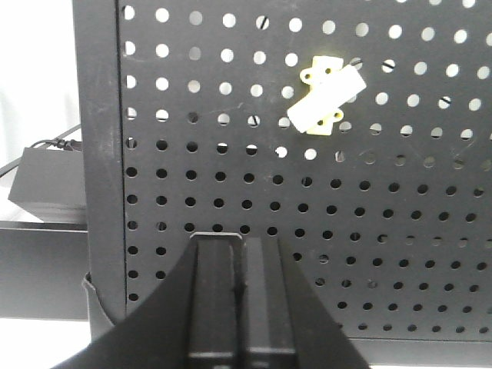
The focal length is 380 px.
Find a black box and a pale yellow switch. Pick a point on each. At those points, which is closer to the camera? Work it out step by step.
Black box: at (45, 185), depth ≈ 24.9 cm
Pale yellow switch: at (324, 98), depth ≈ 17.3 cm
Comparison: 17.3 < 24.9
Closer: pale yellow switch
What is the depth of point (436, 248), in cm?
21.6
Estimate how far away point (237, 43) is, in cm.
18.0
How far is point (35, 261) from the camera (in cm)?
24.8
